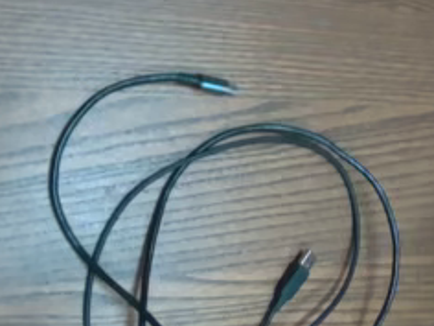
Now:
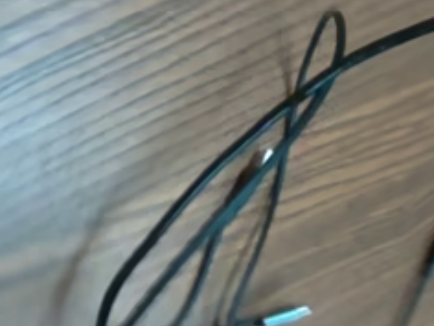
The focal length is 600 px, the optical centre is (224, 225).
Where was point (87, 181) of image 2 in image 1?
[190, 246]
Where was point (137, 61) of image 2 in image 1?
[251, 172]
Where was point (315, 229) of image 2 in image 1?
out of view
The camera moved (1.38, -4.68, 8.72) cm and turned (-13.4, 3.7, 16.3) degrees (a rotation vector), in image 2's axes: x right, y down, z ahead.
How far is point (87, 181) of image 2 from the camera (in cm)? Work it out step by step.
Same point in image 1: (190, 246)
Lens distortion: small
Without the rotation = (190, 246) rotated by (13.4, -3.7, -16.3) degrees = (138, 120)
Parallax in y = 120 - 181 = -61 px
Pixels from centre = 120 - 225 = -105 px
Depth = (focal length · move down - pixels from centre · move ahead) / parallax = (600 · (-4.68) - (-105) · 8.72) / (-61) = (-2808 - (-915.6)) / (-61) = -1892.4 / (-61) = 31.0 cm
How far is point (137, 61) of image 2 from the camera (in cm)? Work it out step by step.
Same point in image 1: (251, 172)
Lens distortion: small
Without the rotation = (251, 172) rotated by (13.4, -3.7, -16.3) degrees = (176, 27)
Parallax in x = 176 - 137 = 39 px
Pixels from centre = 176 - 224 = -48 px
Depth = (focal length · move right - pixels from centre · move ahead) / parallax = (600 · 1.38 - (-48) · 8.72) / 39 = (828 - (-418.56)) / 39 = 1246.56 / 39 = 32.0 cm
